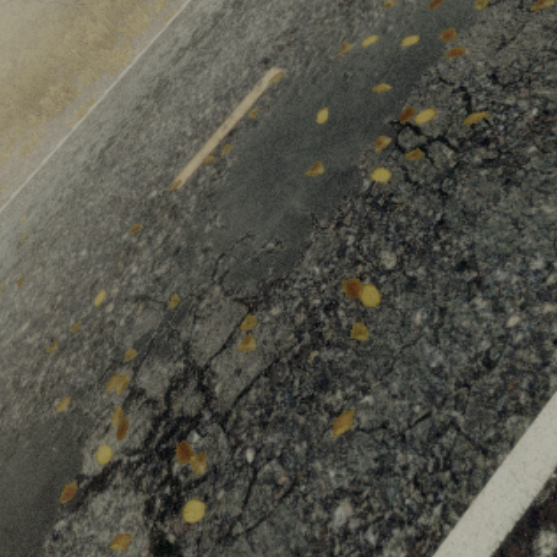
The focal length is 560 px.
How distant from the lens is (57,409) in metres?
4.62

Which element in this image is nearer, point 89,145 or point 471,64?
point 471,64

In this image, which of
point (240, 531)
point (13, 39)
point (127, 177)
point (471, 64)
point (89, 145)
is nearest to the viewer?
point (240, 531)

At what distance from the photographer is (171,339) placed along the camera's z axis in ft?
14.0

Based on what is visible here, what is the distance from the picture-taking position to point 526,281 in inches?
119

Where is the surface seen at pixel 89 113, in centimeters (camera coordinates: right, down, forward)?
(-280, -244, 785)

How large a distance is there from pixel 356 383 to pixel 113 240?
10.0ft

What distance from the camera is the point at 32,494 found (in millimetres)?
4346

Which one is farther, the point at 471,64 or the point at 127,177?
the point at 127,177

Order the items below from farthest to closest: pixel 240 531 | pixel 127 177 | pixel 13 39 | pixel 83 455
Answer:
1. pixel 13 39
2. pixel 127 177
3. pixel 83 455
4. pixel 240 531

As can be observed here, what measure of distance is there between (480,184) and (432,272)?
617 mm

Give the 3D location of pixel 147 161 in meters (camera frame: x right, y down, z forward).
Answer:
(-1.41, -1.27, 5.82)

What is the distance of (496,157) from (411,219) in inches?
24.5

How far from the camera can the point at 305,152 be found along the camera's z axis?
438cm

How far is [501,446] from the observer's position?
111 inches

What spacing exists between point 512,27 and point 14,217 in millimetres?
6356

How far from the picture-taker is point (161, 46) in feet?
24.5

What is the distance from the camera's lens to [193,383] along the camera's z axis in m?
3.96

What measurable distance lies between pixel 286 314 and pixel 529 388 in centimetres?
148

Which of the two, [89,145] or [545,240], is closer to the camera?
[545,240]

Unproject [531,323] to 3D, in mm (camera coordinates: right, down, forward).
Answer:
(1225, 186, 2941)

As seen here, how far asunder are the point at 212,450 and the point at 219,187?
2.15 m

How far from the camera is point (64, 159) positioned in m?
7.40
